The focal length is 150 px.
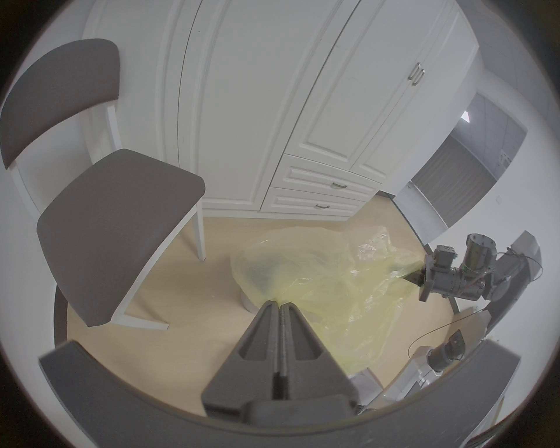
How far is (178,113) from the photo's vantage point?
34.7 cm

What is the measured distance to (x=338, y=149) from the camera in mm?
621

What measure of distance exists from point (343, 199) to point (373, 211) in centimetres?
93.0

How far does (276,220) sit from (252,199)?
0.258m

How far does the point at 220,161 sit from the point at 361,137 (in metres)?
0.630

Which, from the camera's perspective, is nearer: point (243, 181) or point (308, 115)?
point (308, 115)

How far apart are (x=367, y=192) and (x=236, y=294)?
1013mm

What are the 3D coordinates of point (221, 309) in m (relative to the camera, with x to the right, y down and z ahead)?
(-0.239, 0.349, 0.542)

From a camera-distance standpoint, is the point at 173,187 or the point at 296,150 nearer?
the point at 173,187

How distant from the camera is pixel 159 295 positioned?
18.68 inches

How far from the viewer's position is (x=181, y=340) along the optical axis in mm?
412

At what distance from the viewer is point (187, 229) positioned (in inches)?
27.55

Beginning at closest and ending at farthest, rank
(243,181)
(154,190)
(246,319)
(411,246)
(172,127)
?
(154,190), (172,127), (246,319), (243,181), (411,246)

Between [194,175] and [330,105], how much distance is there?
20.28 inches

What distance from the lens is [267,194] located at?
2.479 feet

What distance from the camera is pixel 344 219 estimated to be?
3.948 feet

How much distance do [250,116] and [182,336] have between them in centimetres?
82.1

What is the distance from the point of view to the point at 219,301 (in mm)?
560

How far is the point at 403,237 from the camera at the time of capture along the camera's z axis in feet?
5.093

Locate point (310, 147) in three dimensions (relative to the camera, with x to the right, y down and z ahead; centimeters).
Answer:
(13.0, -32.2, 58.6)

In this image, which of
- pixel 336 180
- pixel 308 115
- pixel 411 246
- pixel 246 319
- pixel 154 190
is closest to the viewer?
pixel 154 190

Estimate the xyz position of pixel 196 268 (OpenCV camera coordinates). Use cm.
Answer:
(-37.0, 19.6, 60.7)

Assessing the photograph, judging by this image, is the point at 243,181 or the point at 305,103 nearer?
the point at 305,103
